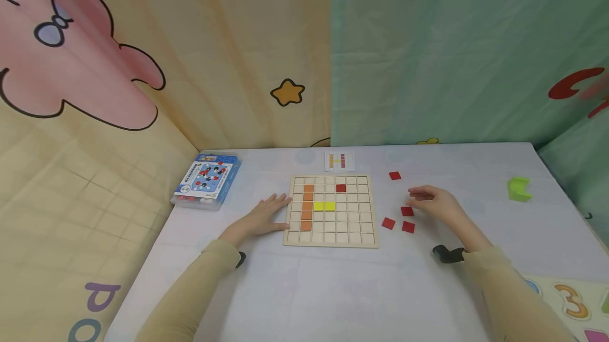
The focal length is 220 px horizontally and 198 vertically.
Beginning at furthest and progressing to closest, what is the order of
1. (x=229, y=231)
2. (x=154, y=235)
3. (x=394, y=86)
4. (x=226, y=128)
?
1. (x=226, y=128)
2. (x=154, y=235)
3. (x=394, y=86)
4. (x=229, y=231)

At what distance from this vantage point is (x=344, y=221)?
0.548 metres

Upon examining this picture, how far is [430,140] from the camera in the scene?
2.188ft

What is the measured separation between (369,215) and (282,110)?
38.3cm

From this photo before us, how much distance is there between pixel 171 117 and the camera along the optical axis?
0.646m

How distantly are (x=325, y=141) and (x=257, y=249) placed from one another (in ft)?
1.357

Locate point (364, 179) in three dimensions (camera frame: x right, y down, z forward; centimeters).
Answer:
(16.2, 2.4, 61.3)

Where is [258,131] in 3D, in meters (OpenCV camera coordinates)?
(-0.147, -0.137, 0.680)

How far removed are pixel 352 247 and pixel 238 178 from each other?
38.3 centimetres

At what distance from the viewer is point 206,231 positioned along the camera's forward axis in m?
0.562

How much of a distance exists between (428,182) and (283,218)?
0.396 meters

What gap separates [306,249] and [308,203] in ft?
0.418

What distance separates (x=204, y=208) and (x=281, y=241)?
0.236 m

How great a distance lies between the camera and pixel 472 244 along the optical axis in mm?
383

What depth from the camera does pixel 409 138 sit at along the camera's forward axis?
66.3 centimetres

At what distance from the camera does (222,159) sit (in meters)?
0.669

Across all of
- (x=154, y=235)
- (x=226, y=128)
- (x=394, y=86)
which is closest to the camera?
(x=394, y=86)

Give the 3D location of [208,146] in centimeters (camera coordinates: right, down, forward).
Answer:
(-34.0, -9.6, 76.9)

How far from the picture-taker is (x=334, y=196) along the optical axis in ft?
1.943

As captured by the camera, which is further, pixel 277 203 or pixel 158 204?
pixel 158 204

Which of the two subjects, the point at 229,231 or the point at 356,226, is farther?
the point at 356,226

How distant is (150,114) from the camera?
1.846ft
